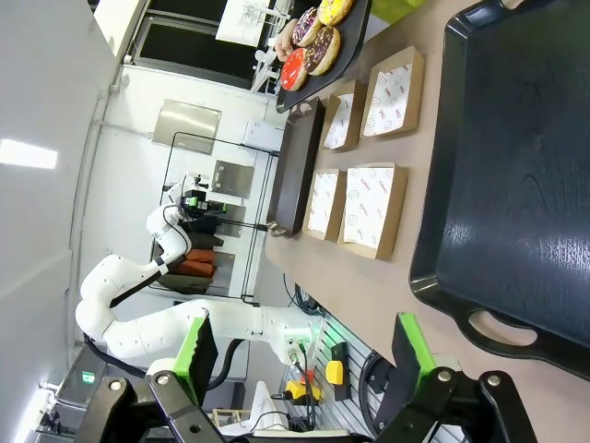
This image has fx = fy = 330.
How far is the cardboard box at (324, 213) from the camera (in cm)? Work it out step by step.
True span ~ 14.9 cm
Endpoints: (319, 239), (333, 169)
Span in pixels = sqrt((333 - 319)**2 + (239 - 169)**2) = 71 px
Distance from the camera = focal length * true span / span in pixels = 330 * 14.9 / 71 = 69.3 cm
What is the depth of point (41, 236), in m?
2.49
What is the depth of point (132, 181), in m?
3.78
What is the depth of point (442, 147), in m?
0.38
